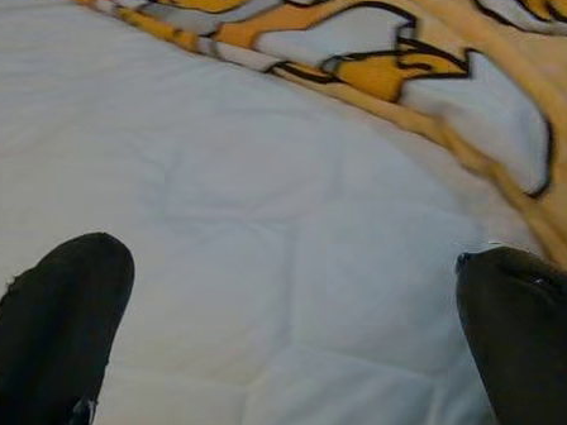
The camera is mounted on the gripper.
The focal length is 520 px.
In the depth comparison of the surface at 515,315 and the surface at 156,157, the closer one is the surface at 515,315.
Between the surface at 327,71 and the surface at 165,287, the one more in the foreground is the surface at 165,287.
Seen from the camera, the surface at 206,261 lies at a depth of 32.7 cm.
The camera sees the surface at 434,251 at a depth of 33.6 cm.
